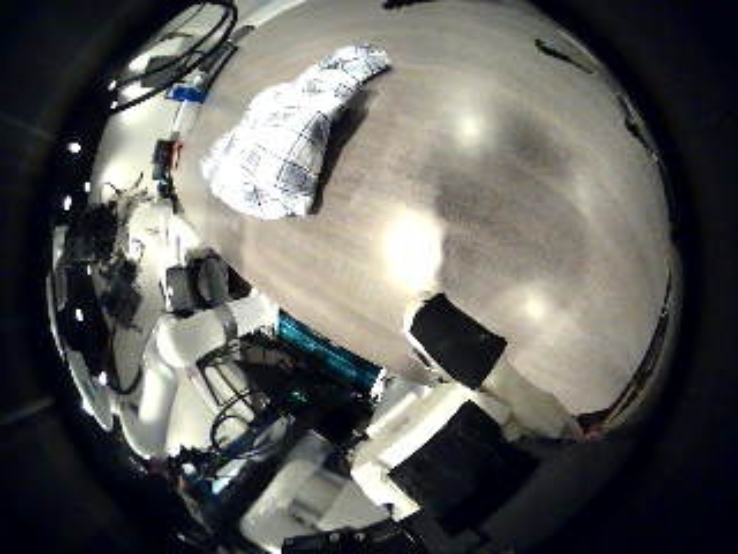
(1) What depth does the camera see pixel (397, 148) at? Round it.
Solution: 18 centimetres
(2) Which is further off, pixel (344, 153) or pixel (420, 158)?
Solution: pixel (344, 153)
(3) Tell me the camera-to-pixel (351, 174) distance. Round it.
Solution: 21 centimetres
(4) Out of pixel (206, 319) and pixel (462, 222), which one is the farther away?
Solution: pixel (206, 319)
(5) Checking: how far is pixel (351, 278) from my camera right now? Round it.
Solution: 25 centimetres
